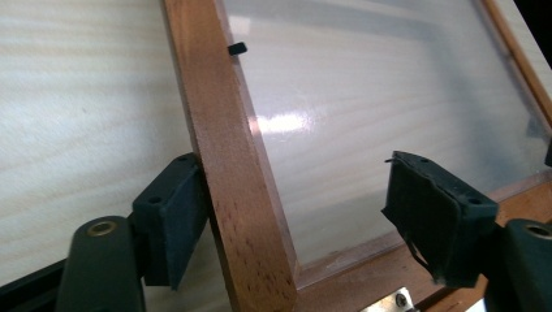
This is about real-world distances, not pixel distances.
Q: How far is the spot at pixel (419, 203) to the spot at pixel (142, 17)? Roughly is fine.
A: 0.15 m
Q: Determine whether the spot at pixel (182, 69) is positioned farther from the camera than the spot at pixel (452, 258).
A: Yes
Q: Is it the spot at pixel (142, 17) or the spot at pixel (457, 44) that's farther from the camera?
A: The spot at pixel (457, 44)
